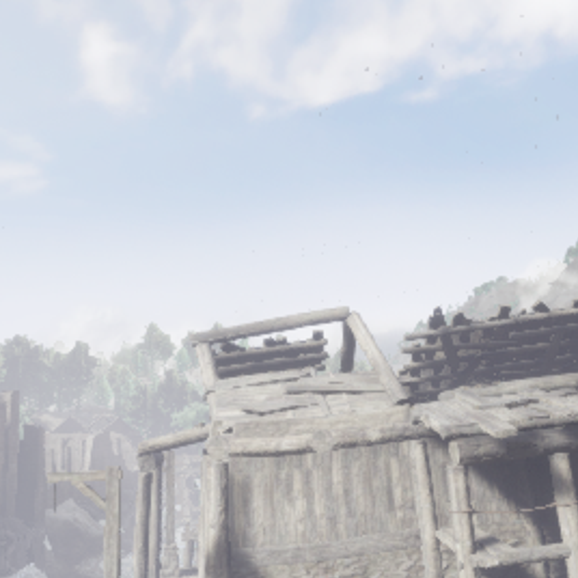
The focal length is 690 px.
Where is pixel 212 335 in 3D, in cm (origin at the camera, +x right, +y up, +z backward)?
(-245, -150, -2151)

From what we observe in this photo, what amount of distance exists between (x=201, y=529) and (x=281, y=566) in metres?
5.06

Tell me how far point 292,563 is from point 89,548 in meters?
28.6

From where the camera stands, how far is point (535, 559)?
14.5 metres

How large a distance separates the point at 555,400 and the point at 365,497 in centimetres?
492

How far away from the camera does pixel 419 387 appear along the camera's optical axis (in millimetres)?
24877

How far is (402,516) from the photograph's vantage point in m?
16.6

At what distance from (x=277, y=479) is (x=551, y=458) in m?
6.14

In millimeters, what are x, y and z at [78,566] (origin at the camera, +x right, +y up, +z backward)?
(-12320, -16220, -39694)

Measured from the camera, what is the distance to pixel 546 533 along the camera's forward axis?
1678 centimetres

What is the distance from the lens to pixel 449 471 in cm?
1484

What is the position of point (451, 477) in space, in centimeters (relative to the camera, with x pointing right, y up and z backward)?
(341, -403, -1479)

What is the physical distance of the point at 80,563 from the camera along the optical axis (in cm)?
3976

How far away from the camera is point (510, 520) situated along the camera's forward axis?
16797 millimetres

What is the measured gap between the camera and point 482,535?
15.6 m

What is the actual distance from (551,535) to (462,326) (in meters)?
7.87

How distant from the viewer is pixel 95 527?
4267 cm

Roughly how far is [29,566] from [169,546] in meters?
13.9
